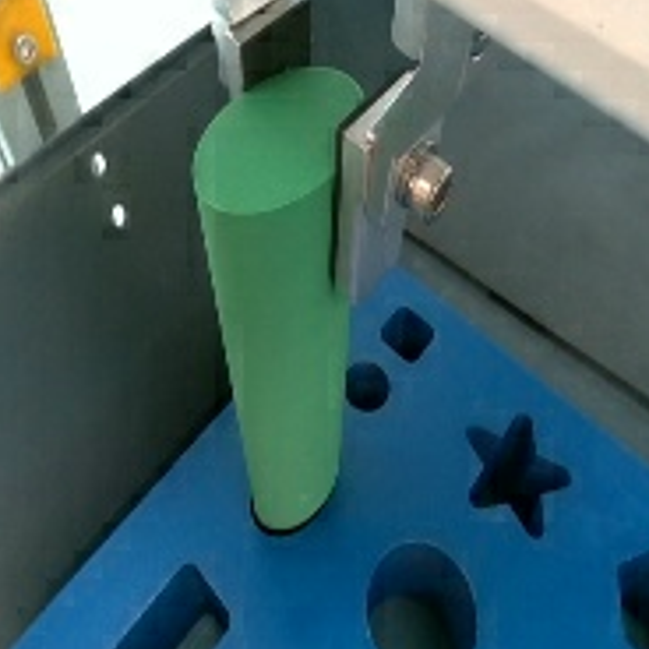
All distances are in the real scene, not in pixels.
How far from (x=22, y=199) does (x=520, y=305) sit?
282 millimetres

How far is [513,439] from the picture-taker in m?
0.27

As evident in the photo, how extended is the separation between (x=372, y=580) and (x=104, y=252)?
15.5cm

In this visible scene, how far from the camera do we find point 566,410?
0.26 meters

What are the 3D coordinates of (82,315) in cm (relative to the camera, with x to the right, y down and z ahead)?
(-10.6, -0.3, 23.5)

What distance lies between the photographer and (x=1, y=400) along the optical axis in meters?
0.21

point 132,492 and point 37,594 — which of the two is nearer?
point 37,594

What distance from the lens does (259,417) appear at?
18.0 cm

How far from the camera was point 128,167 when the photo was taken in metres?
0.23

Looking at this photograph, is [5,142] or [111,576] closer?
[111,576]

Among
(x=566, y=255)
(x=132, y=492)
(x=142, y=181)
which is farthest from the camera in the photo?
(x=566, y=255)

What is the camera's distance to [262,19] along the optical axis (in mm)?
131

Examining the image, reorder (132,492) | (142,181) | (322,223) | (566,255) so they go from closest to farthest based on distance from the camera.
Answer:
(322,223)
(142,181)
(132,492)
(566,255)

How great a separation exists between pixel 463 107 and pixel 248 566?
0.851ft

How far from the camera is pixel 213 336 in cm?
29.4

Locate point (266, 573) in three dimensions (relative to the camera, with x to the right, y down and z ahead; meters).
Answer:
(-0.024, 0.077, 0.225)

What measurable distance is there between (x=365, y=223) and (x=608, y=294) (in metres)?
0.26

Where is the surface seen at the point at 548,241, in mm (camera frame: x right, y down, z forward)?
(136, -38, 343)

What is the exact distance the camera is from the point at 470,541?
0.764 feet

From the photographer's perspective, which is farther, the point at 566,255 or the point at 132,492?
the point at 566,255

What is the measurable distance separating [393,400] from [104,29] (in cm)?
32.1

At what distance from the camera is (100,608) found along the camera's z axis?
0.22 metres
